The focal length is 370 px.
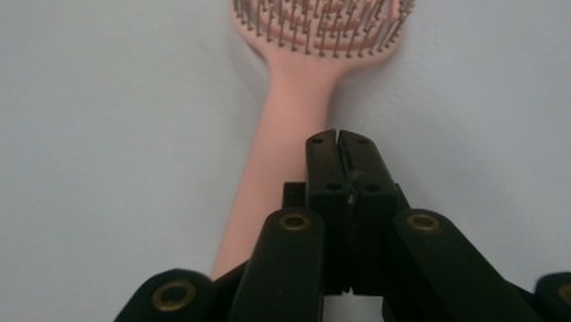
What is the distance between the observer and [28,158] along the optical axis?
133 millimetres

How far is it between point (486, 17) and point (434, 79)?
0.04m

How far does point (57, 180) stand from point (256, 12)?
0.297ft

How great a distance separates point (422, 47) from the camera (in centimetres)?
15.5

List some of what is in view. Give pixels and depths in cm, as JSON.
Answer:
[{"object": "handle", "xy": [280, 163], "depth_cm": 10.3}]

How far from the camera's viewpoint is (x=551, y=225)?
0.434 feet

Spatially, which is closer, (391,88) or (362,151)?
(362,151)

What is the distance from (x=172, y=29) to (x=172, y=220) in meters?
0.08

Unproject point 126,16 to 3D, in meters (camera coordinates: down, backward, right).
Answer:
(-0.060, -0.153, -0.066)

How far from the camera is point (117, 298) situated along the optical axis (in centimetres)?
12.0

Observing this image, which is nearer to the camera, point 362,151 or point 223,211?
point 362,151

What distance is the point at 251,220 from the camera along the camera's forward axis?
9.5 centimetres

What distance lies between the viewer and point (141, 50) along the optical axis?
0.485ft

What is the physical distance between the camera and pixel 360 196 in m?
0.08

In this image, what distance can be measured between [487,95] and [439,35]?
0.109 feet

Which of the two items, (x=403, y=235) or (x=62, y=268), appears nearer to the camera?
(x=403, y=235)

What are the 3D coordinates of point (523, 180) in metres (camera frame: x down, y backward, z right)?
(0.007, -0.137, 0.090)

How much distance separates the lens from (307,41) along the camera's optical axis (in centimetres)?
12.7
